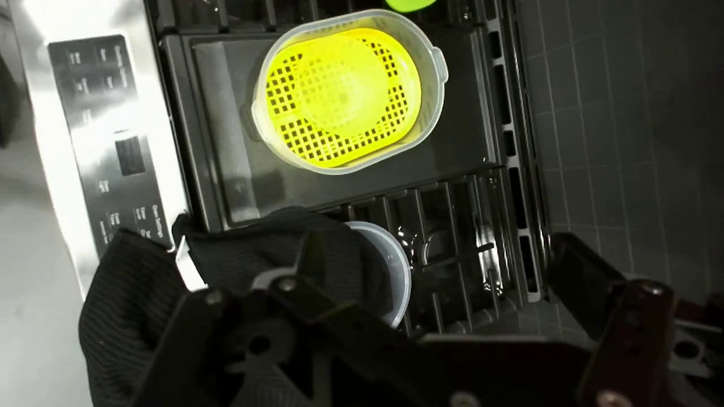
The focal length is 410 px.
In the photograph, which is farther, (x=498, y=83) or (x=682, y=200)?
(x=498, y=83)

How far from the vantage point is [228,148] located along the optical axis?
501 millimetres

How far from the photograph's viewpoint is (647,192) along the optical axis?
2.073ft

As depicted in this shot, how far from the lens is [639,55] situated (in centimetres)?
60.4

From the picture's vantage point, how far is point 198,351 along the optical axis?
8.9 cm

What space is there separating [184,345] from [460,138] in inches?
25.08

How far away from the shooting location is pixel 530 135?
747 millimetres

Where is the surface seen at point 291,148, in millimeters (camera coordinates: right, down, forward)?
(-88, -68, 512)

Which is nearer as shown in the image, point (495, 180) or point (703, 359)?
point (703, 359)

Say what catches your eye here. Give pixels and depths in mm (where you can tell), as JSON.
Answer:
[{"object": "translucent round container", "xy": [400, 272], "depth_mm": 541}, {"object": "yellow perforated strainer", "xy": [340, 95], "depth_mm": 541}, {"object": "clear oval tub", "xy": [435, 111]}, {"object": "black ribbed cloth", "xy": [136, 316], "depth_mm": 445}]

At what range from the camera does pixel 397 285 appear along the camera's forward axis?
551 millimetres

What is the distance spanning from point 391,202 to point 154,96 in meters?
0.34

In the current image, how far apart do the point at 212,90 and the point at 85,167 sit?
0.16 metres

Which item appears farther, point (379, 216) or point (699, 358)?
point (379, 216)

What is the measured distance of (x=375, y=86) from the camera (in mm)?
552

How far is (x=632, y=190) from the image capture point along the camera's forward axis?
64.9cm

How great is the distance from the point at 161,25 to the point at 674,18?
66.0 centimetres

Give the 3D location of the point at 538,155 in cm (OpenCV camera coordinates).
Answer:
(32.3, -8.9, 76.4)
